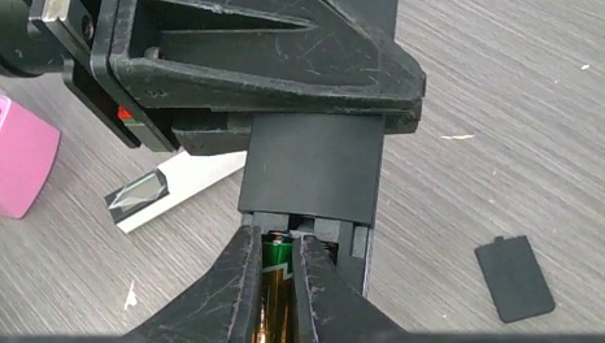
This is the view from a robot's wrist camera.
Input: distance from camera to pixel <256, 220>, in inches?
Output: Roughly 5.9 inches.
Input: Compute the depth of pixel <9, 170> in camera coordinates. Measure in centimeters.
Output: Estimated at 47.2 centimeters.
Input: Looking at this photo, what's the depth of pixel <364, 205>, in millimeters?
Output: Maybe 150 millimeters.
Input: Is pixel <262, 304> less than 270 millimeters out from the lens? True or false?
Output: true
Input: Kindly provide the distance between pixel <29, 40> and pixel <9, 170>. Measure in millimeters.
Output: Just about 341 millimeters.
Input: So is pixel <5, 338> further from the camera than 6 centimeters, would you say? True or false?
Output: false
